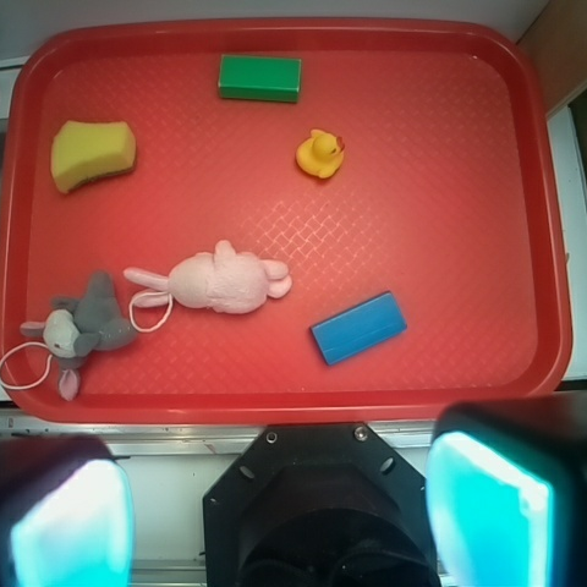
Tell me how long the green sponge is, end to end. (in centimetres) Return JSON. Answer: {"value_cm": 5.9}
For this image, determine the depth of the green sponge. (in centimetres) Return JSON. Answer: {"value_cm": 27.3}
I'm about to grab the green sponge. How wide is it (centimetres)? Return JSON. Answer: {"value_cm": 4.0}
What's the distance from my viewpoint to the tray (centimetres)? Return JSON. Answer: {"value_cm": 29.4}
